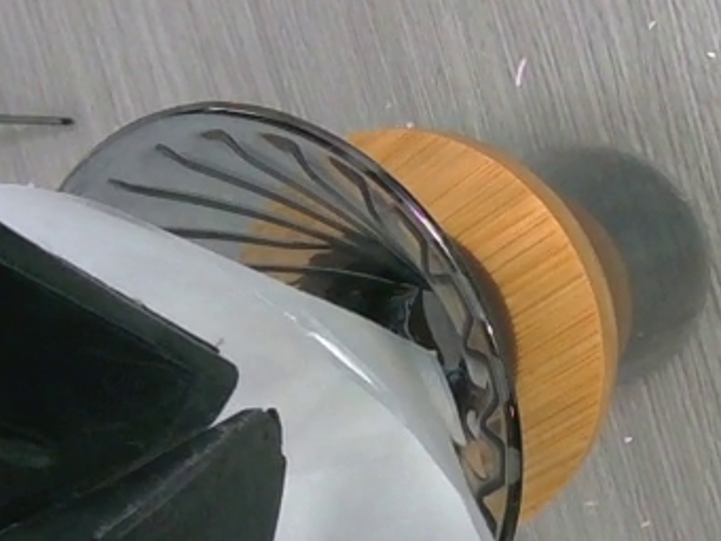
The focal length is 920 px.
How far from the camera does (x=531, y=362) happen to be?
0.196m

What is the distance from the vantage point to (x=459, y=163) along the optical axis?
197 millimetres

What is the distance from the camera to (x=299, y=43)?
1.269 feet

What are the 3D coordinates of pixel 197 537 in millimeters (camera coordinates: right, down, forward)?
(-19, 32, 113)

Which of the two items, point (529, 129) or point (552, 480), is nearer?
point (552, 480)

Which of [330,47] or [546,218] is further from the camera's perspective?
[330,47]

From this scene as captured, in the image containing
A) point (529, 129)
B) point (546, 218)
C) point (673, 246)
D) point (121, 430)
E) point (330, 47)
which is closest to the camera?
point (121, 430)

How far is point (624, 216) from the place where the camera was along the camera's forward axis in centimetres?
32.5

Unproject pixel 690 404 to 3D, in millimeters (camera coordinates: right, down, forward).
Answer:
(122, 50, 322)

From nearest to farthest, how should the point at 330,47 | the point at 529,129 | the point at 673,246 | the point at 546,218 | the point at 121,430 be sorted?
the point at 121,430 < the point at 546,218 < the point at 673,246 < the point at 529,129 < the point at 330,47

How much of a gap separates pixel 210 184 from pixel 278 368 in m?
0.042

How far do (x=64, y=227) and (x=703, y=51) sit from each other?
23.4cm

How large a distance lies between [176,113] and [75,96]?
1.037ft

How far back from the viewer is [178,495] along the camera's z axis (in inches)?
4.34

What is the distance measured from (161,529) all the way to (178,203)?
0.084 metres

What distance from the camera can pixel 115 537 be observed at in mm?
95

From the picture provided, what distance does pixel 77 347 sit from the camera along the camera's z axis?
0.126m

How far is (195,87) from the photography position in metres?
0.418

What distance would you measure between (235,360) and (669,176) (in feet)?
0.710

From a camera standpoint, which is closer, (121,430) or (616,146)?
(121,430)

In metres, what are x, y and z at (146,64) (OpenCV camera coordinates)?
(-0.091, -0.090, 0.430)

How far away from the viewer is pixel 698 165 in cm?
30.8

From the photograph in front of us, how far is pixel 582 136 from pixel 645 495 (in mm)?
140
